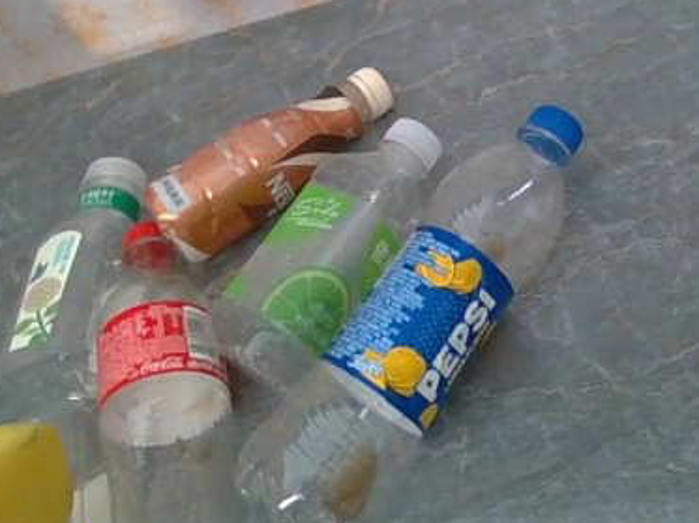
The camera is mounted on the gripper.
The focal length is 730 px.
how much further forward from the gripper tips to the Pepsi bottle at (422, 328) 7.3in
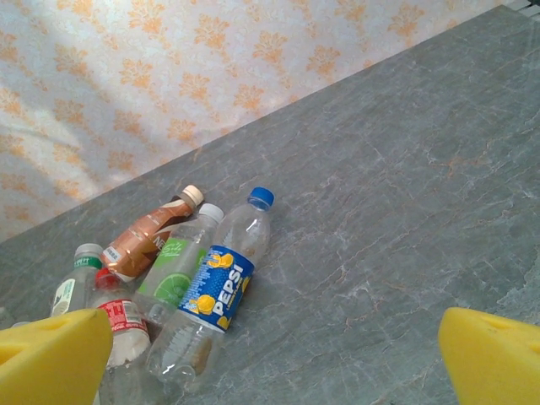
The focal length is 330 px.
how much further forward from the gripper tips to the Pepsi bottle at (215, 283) 7.9in
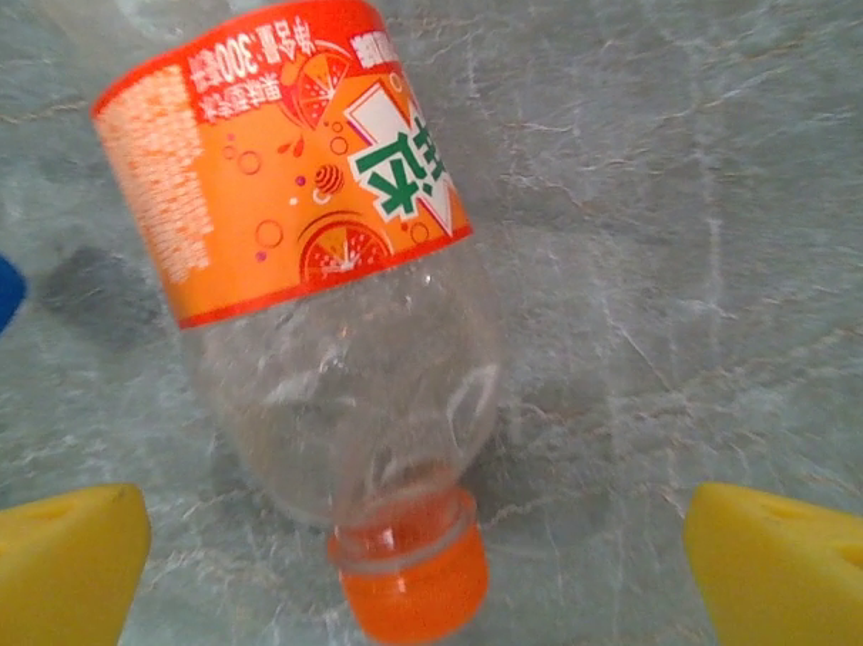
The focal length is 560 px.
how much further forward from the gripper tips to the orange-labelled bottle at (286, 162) 0.6in
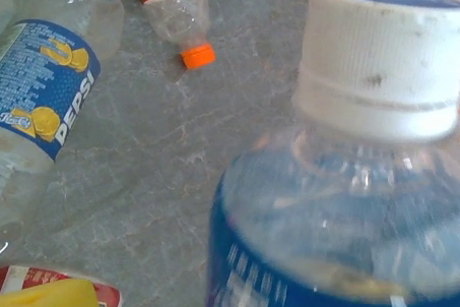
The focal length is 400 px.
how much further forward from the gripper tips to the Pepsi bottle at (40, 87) 5.8in
